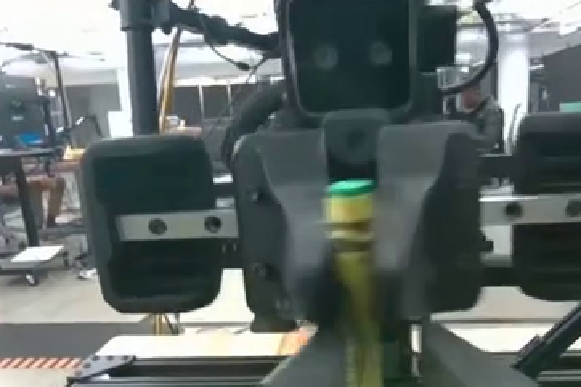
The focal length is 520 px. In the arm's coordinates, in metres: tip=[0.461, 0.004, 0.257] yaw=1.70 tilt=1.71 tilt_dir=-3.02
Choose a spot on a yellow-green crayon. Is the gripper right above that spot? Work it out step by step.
Yellow-green crayon: at (349, 199)
Spot straight below the gripper: (384, 344)
Error right in the picture ≈ -0.007 m
Error up in the picture ≈ 0.004 m
Picture right, in the arm's axes = (cos(yaw), sin(yaw)) = (cos(1.70), sin(1.70)) = (-0.129, 0.992)
Picture up, in the arm's axes = (-sin(yaw), cos(yaw)) = (-0.992, -0.129)
Move = error right · picture right + error up · picture up = -0.007 · (-0.129, 0.992) + 0.004 · (-0.992, -0.129) = (-0.003, -0.007) m
New position = tip + move = (0.461, 0.004) + (-0.003, -0.007) = (0.458, -0.003) m
Length of the move = √((-0.003)² + (-0.007)²) = 0.008 m
Lined up (within 0.02 m)? 0.008 < 0.02, so yes
